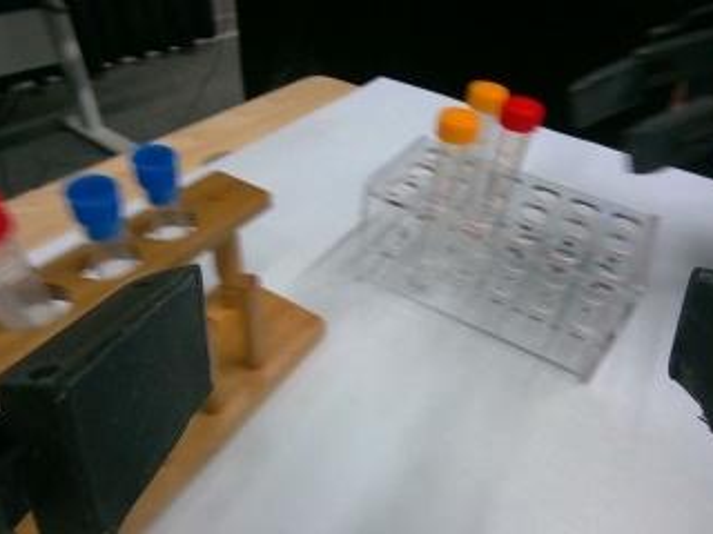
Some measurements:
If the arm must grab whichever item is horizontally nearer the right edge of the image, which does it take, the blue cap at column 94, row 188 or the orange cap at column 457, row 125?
the orange cap

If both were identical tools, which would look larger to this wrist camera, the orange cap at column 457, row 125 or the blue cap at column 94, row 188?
the blue cap

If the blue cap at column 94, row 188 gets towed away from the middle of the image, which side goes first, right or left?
left

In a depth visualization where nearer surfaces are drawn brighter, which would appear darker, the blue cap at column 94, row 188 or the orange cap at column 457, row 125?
the orange cap

